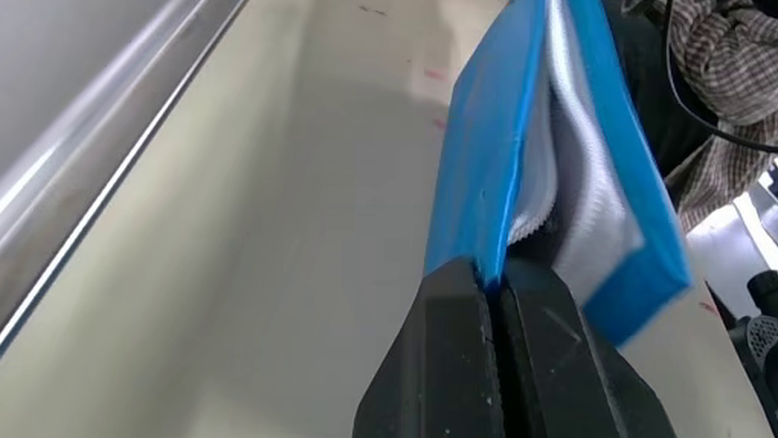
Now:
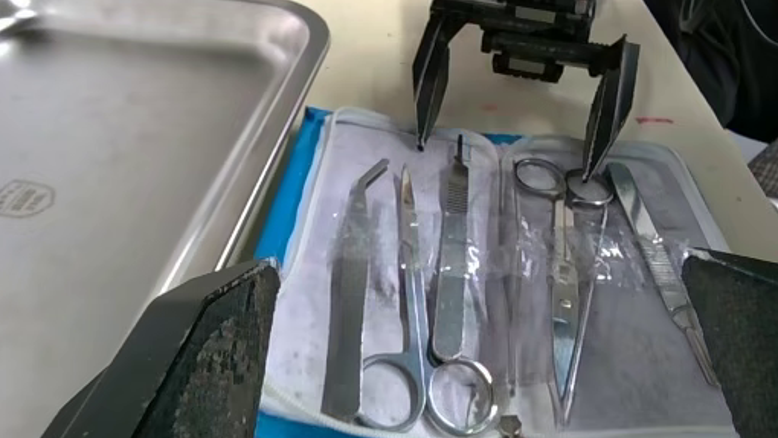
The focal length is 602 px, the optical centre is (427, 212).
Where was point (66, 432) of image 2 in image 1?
on the gripper
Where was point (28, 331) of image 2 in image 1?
out of view
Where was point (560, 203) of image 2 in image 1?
hidden
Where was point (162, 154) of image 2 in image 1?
[31, 11]
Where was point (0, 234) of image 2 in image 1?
out of view
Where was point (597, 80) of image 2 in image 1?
hidden
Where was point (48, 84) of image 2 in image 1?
out of view
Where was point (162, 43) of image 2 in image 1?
out of view
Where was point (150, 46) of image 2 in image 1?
out of view
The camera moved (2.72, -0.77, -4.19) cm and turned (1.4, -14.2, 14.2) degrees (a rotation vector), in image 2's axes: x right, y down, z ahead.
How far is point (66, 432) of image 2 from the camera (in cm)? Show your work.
Same point in image 1: it moves with the camera, so can't triangulate
Estimated depth ≈ 5.8 cm
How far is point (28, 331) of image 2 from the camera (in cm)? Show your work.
Same point in image 1: out of view, so can't triangulate
Estimated depth ≈ 19.5 cm
